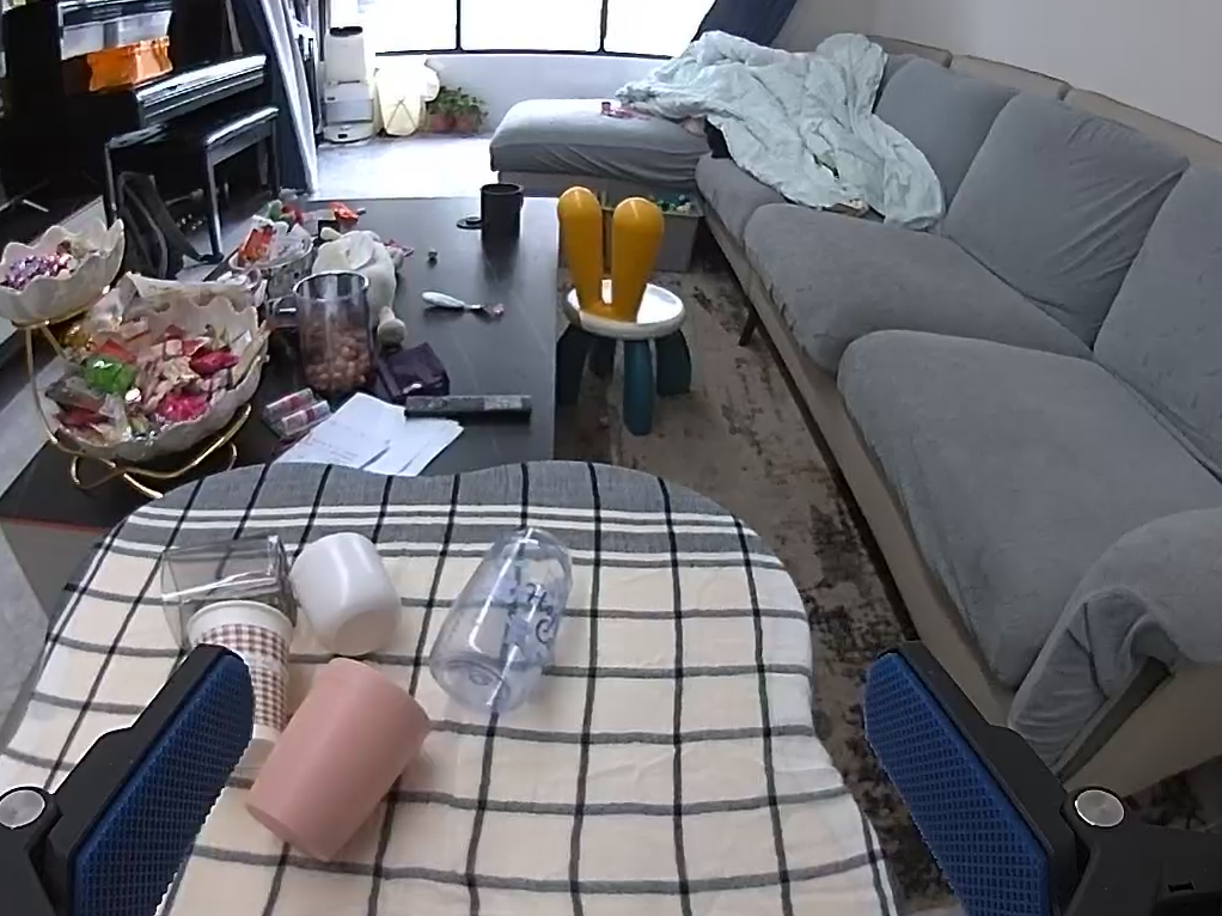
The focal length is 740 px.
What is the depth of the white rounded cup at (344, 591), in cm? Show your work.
Physical size ~ 8.5 cm
Endpoints: (319, 539), (374, 650)
Apparent size = sqrt((374 - 319)**2 + (650 - 539)**2) = 124 px
Depth = focal length * physical size / apparent size = 740 * 8.5 / 124 = 50.7 cm
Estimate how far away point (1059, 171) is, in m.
1.348
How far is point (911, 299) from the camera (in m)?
1.279
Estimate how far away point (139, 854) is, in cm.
6.9
